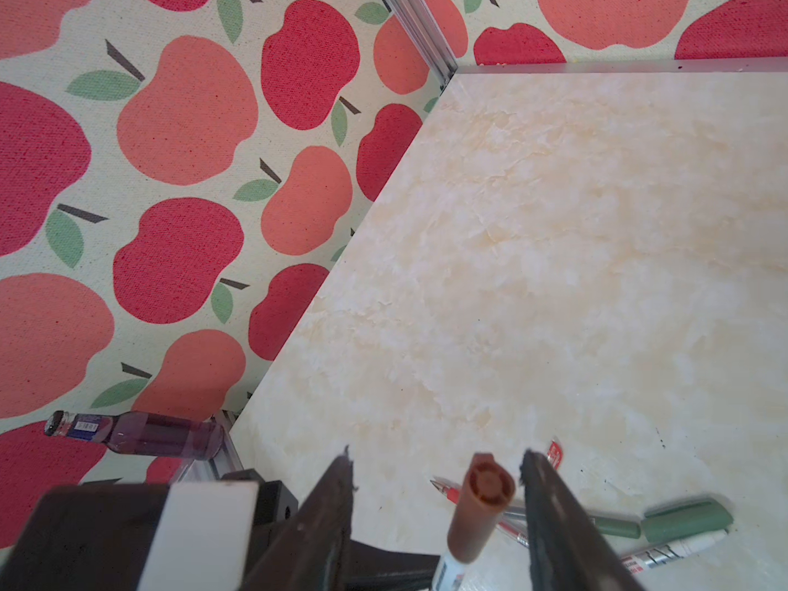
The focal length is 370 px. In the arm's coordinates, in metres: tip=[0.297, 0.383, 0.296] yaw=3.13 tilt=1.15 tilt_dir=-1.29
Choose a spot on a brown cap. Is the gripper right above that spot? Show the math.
Brown cap: at (488, 490)
Spot straight below the gripper: (624, 510)
Error right in the picture ≈ 0.012 m (measured in the arm's xy plane; from this camera angle, the point appears left of the landing spot)
Error up in the picture ≈ -0.004 m
Picture right, in the arm's axes = (cos(yaw), sin(yaw)) = (cos(3.13), sin(3.13)) = (-1.000, 0.012)
Picture up, in the arm's axes = (-sin(yaw), cos(yaw)) = (-0.012, -1.000)
Move = error right * picture right + error up * picture up = 0.012 * (-1.000, 0.012) + (-0.004) * (-0.012, -1.000) = (-0.012, 0.004) m
Target = tip + move = (0.297, 0.383) + (-0.012, 0.004) = (0.285, 0.387) m
Length of the move = sqrt((-0.012)^2 + 0.004^2) = 0.013 m
Lined up (within 0.02 m)? 0.013 < 0.02, so yes
